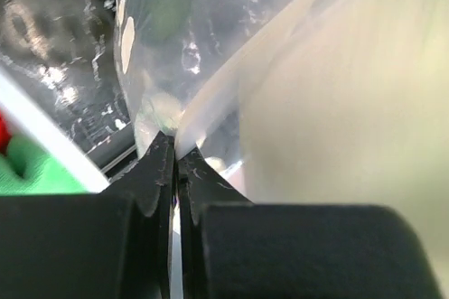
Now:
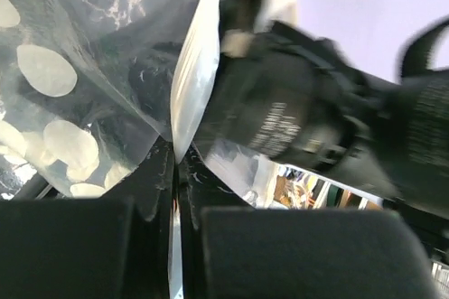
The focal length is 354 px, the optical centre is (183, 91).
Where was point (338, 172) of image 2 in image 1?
moved
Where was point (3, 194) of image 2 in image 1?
[117, 121]
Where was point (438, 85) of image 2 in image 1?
moved
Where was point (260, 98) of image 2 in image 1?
moved
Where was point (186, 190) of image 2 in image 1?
on the gripper
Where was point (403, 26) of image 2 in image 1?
out of view
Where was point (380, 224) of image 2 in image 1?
on the gripper
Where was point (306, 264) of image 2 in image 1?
on the gripper
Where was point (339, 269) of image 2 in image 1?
on the gripper
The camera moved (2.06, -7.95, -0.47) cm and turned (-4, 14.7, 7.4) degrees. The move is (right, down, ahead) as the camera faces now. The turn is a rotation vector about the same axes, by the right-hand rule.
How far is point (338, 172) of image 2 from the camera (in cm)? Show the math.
Same point in image 1: it moved, so can't triangulate
Estimated depth ~ 16.0 cm
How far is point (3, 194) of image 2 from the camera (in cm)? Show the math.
Same point in image 1: (117, 121)
Lens distortion: small
With the camera's turn undone = (117, 121) rotated by (4, -14.7, -7.4) degrees = (20, 113)
Disparity in y = 113 - 194 = -81 px
Pixels from centre = 113 - 91 = 22 px
Depth = (focal length * move down - pixels from centre * move ahead) / disparity = (354 * (-7.95) - 22 * (-0.47)) / (-81) = (-2814.3 - (-10.34)) / (-81) = -2803.96 / (-81) = 34.6 cm
